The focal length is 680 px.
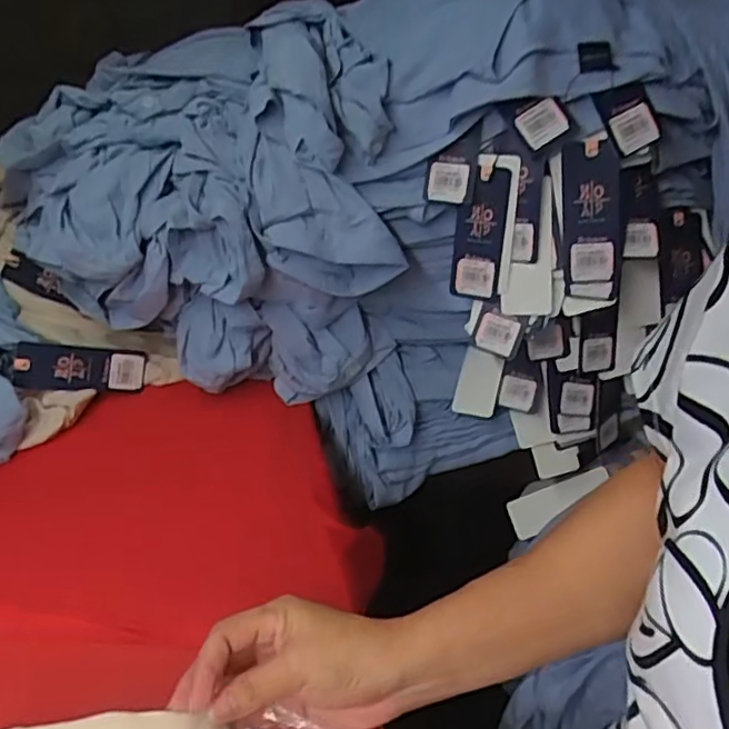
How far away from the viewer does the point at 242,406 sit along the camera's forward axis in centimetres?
69.4

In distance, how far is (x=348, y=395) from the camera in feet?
2.325

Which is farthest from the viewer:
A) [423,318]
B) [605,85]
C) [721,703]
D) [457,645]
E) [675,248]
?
[423,318]

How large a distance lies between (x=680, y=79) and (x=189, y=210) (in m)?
0.416

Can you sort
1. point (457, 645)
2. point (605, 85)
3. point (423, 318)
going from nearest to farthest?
point (457, 645) → point (605, 85) → point (423, 318)

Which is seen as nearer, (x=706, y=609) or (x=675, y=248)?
(x=706, y=609)

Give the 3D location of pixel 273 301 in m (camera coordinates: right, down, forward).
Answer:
(-0.084, -0.058, 0.634)

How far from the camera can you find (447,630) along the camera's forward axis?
14.96 inches

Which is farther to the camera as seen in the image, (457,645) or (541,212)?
(541,212)

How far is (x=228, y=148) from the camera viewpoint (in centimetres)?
59.6

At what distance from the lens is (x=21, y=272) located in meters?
0.724

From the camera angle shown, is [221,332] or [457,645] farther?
[221,332]

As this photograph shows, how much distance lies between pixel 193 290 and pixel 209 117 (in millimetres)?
155

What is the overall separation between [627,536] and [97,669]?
1.148 ft

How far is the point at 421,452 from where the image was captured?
0.731m

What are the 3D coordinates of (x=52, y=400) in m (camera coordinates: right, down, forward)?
(-0.300, 0.035, 0.659)

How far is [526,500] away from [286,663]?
467 millimetres

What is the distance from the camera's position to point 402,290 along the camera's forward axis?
0.679m

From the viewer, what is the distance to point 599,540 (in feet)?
1.273

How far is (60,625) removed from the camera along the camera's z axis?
469 millimetres

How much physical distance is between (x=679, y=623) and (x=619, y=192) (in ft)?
1.367

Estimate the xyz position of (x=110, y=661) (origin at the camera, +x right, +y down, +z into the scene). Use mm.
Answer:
(-169, 198, 457)

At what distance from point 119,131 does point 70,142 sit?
0.154 feet
